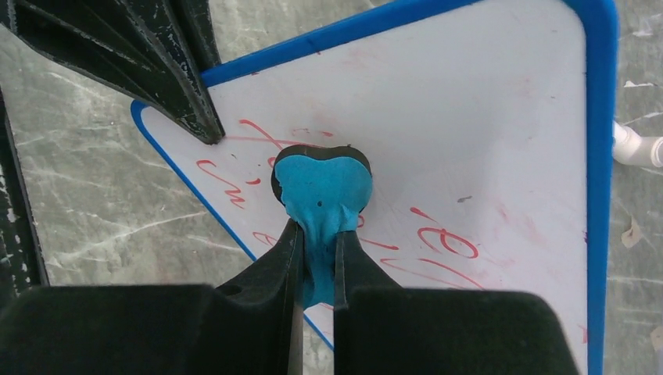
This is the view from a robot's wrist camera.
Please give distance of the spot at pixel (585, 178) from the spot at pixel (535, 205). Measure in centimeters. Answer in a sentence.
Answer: I get 1.9 cm.
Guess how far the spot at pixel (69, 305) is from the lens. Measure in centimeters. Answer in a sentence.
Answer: It's roughly 3.4 cm from the lens.
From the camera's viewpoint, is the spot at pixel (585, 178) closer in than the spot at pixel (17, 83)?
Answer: Yes
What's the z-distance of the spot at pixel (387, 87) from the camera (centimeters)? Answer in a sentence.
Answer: It's roughly 10.9 cm from the lens.
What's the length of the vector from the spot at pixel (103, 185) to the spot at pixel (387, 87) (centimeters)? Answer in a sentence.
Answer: I'd say 25.4 cm.
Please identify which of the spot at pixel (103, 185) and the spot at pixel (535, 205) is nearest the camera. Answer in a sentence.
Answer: The spot at pixel (535, 205) is the nearer one.
